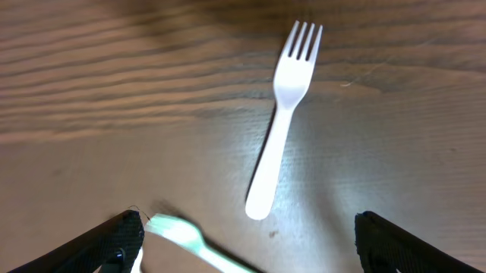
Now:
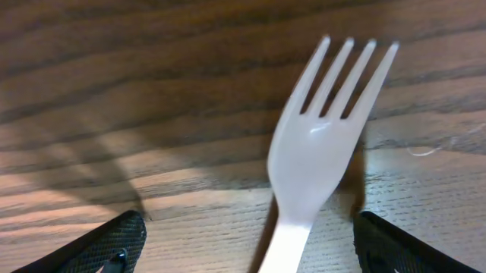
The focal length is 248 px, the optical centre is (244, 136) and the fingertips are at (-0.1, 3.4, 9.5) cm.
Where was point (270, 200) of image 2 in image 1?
[273, 106]
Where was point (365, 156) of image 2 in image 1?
[316, 85]
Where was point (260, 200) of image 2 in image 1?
[267, 107]
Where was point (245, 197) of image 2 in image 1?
[260, 105]
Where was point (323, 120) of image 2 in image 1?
[298, 61]
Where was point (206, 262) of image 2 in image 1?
[233, 151]
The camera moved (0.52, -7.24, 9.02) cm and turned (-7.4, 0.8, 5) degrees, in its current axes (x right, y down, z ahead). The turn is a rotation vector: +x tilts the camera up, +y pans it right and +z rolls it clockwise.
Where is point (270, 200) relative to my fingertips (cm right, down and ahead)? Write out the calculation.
In image 1: (273, 106)
Lens distortion: small
Without the rotation = (273, 106) rotated by (7.4, -0.8, -5) degrees = (266, 71)
Disparity in y = 71 − 200 = -129 px
Pixels from centre = 71 − 136 = -65 px
Depth = (focal length × move down − pixels from centre × move ahead) / disparity = (248 × (-7.24) − (-65) × 9.02) / (-129) = (-1795.52 − (-586.3)) / (-129) = -1209.22 / (-129) = 9.4 cm
Right of the camera = (x − centre x) × depth / focal length = (270 − 244) × 9.4 / 248 = 1.0 cm
Down from the camera = (y − centre y) × depth / focal length = (200 − 136) × 9.4 / 248 = 2.4 cm
Offset = (right, down, depth) − fingertips = (1.0, 2.4, 9.4) − (-0.1, 3.4, 9.5) = (1.1, -1.0, -0.1) cm
Between the fingers? yes
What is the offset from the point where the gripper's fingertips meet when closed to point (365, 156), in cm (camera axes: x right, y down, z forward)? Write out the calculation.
In image 1: (316, 85)
Lens distortion: small
Without the rotation = (316, 85) rotated by (7.4, -0.8, -5) degrees = (309, 45)
Disparity in y = 45 − 156 = -111 px
Pixels from centre = 45 − 136 = -91 px
Depth = (focal length × move down − pixels from centre × move ahead) / disparity = (248 × (-7.24) − (-91) × 9.02) / (-111) = (-1795.52 − (-820.82)) / (-111) = -974.7 / (-111) = 8.8 cm
Right of the camera = (x − centre x) × depth / focal length = (365 − 244) × 8.8 / 248 = 4.3 cm
Down from the camera = (y − centre y) × depth / focal length = (156 − 136) × 8.8 / 248 = 0.7 cm
Offset = (right, down, depth) − fingertips = (4.3, 0.7, 8.8) − (-0.1, 3.4, 9.5) = (4.4, -2.7, -0.7) cm
Between the fingers? no
